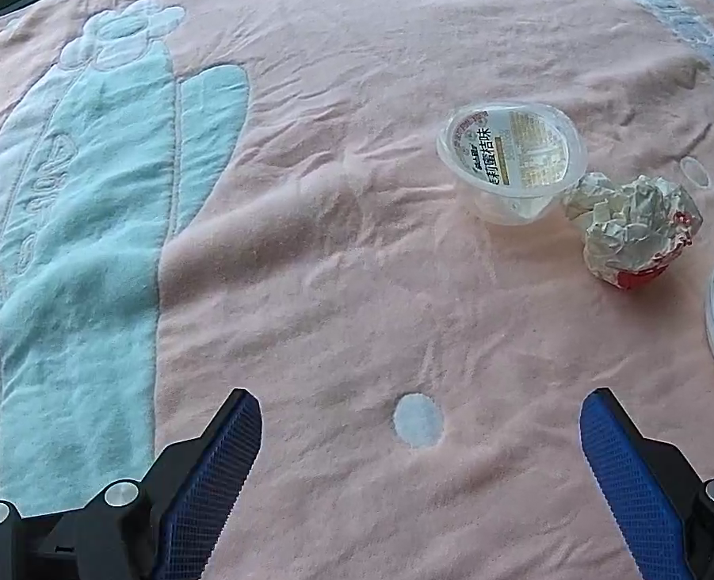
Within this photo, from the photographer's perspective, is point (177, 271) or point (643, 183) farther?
point (177, 271)

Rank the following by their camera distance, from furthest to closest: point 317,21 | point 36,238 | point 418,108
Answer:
point 317,21 > point 418,108 > point 36,238

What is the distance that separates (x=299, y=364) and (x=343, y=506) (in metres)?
0.058

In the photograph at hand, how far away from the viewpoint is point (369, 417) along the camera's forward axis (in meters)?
0.181

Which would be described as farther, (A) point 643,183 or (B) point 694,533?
(A) point 643,183

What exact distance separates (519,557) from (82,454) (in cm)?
17.4

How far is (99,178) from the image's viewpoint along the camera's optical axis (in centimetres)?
23.2

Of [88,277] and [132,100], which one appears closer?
[88,277]

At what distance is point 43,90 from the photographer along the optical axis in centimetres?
26.9

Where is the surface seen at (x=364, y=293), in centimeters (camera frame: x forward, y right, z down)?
(20.5, 0.3, 0.2)

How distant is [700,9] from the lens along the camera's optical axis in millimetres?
368

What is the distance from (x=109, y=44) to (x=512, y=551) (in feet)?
1.270

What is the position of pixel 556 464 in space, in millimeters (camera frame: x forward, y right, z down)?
(171, 76, 69)

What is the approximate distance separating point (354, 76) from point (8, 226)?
220 mm

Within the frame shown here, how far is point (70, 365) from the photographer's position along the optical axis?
0.611ft

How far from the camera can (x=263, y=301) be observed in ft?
0.664

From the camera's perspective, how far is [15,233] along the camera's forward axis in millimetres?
217

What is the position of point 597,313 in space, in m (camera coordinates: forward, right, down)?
(0.201, 0.107, 0.011)

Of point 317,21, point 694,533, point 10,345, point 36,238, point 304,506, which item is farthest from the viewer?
point 317,21

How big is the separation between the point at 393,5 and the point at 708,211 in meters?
0.258

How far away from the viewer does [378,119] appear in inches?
9.94

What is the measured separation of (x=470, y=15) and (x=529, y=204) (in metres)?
0.195

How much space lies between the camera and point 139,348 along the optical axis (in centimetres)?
19.1
